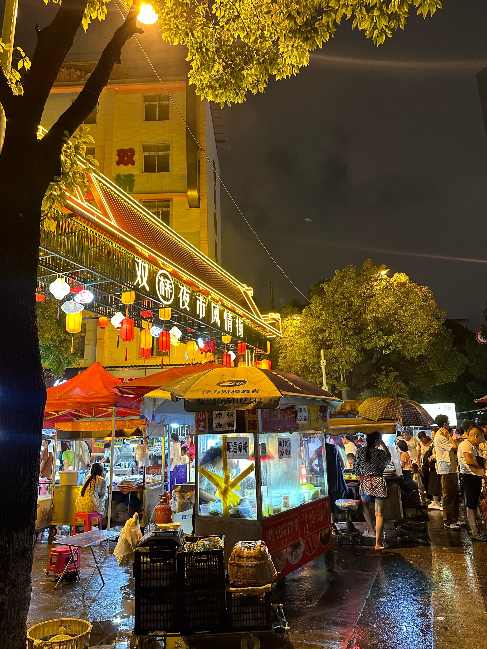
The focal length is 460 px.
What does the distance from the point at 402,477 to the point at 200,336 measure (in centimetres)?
980

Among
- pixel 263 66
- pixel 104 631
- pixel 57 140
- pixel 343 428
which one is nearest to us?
pixel 57 140

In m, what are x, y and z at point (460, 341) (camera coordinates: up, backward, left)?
(-1.61, -43.22, -20.61)

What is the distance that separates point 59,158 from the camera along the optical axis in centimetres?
369

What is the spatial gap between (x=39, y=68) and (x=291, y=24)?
3555mm

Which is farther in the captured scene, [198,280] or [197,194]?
[197,194]

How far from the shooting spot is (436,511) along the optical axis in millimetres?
12805

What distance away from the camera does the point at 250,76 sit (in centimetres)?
639

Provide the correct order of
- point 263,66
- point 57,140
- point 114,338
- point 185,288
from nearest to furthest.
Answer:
1. point 57,140
2. point 263,66
3. point 185,288
4. point 114,338

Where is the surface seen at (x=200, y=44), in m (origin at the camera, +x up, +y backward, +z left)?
(3.84, -6.24, 0.59)

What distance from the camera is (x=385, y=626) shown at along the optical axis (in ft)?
16.8

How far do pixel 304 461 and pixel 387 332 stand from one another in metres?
16.8

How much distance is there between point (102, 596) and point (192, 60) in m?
7.90

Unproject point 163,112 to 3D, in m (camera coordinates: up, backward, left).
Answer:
(12.83, -27.50, 4.86)

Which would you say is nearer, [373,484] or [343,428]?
[373,484]

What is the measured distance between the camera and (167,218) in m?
26.8

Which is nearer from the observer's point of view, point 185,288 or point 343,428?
point 343,428

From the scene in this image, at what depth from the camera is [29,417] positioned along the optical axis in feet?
10.6

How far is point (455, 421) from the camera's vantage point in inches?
1196

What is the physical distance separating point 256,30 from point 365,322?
18.7 metres

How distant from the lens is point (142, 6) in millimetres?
4336

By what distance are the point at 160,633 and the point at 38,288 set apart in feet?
28.7

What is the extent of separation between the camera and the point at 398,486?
36.6 feet
